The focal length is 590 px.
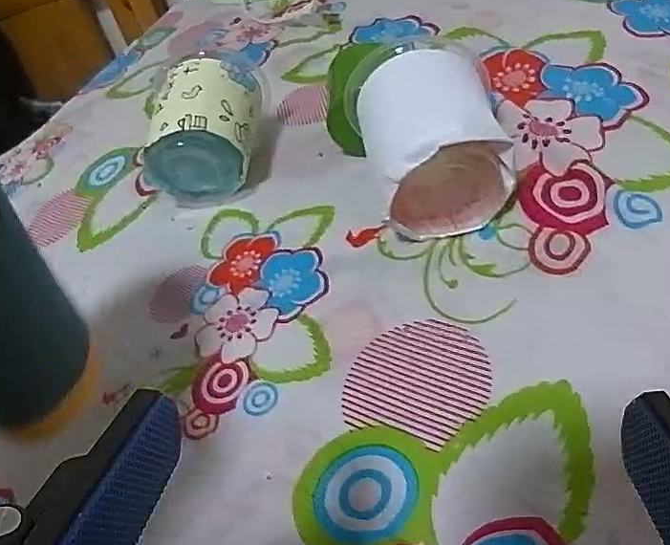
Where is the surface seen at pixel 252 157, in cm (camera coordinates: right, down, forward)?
(-5.3, -7.2, 36.5)

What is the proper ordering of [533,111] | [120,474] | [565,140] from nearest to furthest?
[120,474], [565,140], [533,111]

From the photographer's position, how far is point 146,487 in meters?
0.101

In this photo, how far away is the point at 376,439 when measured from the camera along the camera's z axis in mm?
214

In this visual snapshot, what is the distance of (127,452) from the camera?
0.312 ft

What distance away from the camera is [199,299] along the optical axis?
290mm

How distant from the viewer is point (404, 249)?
277 mm

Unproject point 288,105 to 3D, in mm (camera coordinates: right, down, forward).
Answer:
(-34, -115, 398)

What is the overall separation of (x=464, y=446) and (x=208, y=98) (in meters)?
0.224

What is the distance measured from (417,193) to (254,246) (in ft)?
0.321

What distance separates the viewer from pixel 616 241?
243mm

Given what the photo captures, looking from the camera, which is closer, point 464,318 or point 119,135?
point 464,318

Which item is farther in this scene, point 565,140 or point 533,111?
point 533,111

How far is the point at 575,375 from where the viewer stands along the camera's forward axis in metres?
0.207

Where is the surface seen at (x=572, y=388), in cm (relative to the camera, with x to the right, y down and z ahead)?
(8.7, 4.4, 20.4)

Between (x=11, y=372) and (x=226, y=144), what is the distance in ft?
0.583

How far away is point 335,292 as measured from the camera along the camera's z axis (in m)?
0.269

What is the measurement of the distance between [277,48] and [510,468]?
39.7 centimetres

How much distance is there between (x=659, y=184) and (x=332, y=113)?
0.579 feet

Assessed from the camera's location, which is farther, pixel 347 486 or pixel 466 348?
pixel 466 348

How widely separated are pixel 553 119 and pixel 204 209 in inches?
8.31

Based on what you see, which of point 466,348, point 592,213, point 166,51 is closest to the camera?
point 466,348

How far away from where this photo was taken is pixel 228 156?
315 mm
